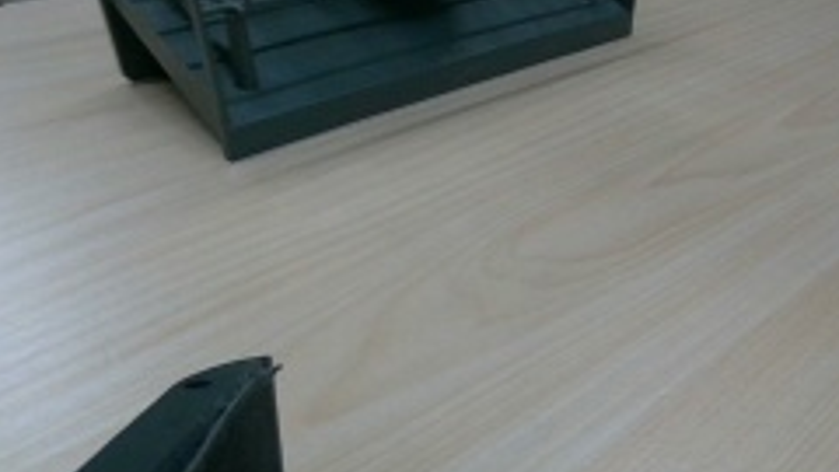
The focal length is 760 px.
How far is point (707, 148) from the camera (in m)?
0.30
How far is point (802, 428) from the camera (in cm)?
18.7
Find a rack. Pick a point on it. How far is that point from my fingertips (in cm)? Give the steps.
Where the fingertips would meet: pixel (575, 393), depth ≈ 11.4 cm
Rack: pixel (365, 19), depth ≈ 32.6 cm
Ahead = object depth − fingertip depth = 32.6 − 11.4 = 21.2 cm
Right of the fingertips ≈ -7.2 cm
Down from the fingertips ≈ -14.7 cm
Distance = √(ahead² + right² + down²) = √(21.2² + (-7.2)² + (-14.7)²) = 26.8 cm
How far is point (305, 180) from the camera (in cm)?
26.3
